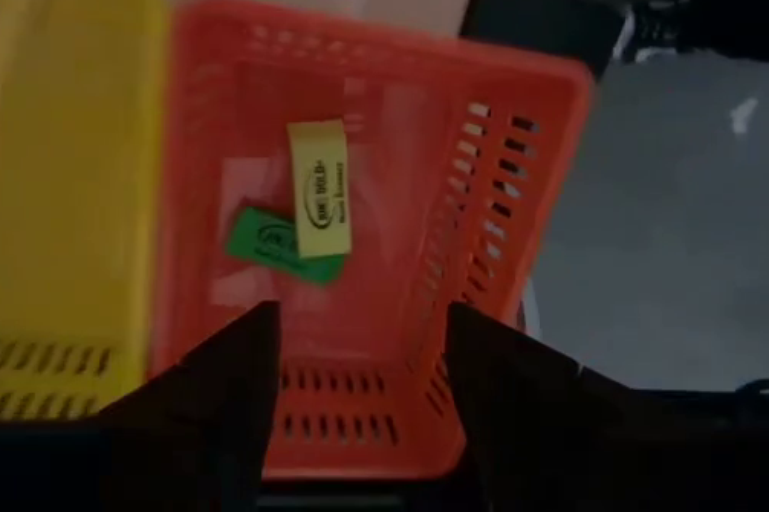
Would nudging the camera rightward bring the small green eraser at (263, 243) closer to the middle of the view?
no
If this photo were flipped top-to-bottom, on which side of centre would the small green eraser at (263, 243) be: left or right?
left
